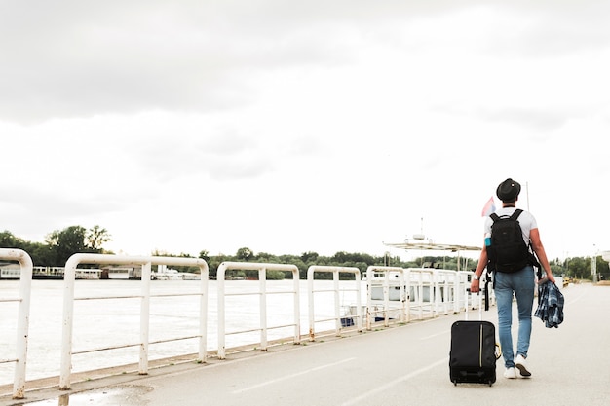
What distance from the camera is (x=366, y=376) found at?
300 inches

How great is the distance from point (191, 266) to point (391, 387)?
3.33 m

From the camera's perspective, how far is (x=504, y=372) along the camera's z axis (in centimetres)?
734

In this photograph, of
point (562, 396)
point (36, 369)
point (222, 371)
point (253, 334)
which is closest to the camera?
point (562, 396)

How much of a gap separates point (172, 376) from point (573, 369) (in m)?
4.72

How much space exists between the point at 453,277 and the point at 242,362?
18.7 meters

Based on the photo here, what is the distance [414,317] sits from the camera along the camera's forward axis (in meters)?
19.1

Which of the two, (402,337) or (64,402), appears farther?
(402,337)

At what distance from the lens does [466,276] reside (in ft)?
83.8

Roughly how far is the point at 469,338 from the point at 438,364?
1983mm

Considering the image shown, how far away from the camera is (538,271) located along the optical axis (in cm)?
737

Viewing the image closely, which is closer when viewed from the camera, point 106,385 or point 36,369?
point 106,385

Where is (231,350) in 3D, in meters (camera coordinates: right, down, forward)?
(-1.12, 2.25, 10.24)

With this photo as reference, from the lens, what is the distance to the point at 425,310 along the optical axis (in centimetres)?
2478

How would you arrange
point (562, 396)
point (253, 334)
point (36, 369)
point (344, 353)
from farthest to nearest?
point (253, 334) > point (36, 369) > point (344, 353) > point (562, 396)

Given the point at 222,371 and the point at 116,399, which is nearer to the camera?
the point at 116,399

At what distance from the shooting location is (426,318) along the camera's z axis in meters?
18.6

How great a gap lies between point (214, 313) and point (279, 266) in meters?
32.5

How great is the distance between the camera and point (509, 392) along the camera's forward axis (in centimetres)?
636

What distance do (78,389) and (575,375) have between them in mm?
5357

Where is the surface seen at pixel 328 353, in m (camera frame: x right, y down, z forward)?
(0.35, 2.24, 9.98)

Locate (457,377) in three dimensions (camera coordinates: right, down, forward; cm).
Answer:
(155, 177, 682)

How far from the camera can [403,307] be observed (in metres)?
16.8
